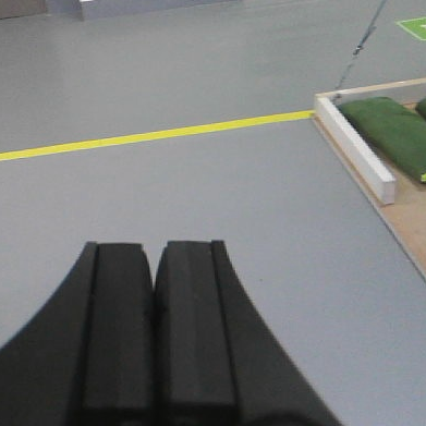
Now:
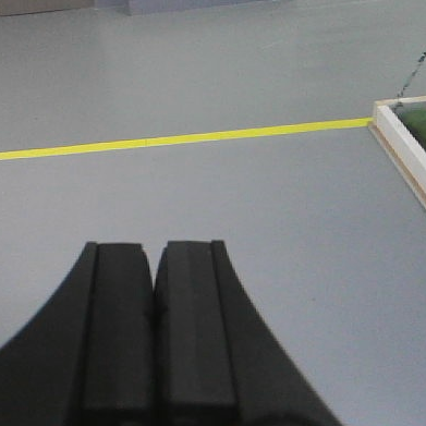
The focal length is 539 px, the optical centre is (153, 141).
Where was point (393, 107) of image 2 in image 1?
[333, 98]
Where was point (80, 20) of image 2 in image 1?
[33, 26]
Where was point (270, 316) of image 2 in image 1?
hidden
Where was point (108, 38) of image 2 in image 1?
[61, 44]
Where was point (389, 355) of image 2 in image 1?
[330, 327]
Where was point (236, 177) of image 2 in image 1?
[188, 171]
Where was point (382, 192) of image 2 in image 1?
[324, 178]
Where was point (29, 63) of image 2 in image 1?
out of view
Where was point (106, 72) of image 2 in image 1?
[60, 76]
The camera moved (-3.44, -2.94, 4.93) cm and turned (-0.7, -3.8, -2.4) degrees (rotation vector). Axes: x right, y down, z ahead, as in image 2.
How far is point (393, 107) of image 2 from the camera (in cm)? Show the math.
Same point in image 1: (333, 98)
Lens distortion: small
Without the rotation = (333, 98) rotated by (0.7, 3.8, 2.4) degrees = (376, 99)
Shift in x = 376 − 393 = -17 px
Pixels from centre = 376 − 153 = 223 px
Depth = (focal length × move right − pixels from centre × move ahead) / shift = (539 × (-3.44) − 223 × 4.93) / (-17) = (-1854.16 − 1099.39) / (-17) = -2953.55 / (-17) = 173.7 cm
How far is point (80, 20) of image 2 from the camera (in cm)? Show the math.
Same point in image 1: (33, 26)
Lens distortion: small
Without the rotation = (33, 26) rotated by (0.7, 3.8, 2.4) degrees = (75, 16)
Shift in x = 75 − 80 = -5 px, too small to triangulate
Depth by eye ≈ 314.4 cm
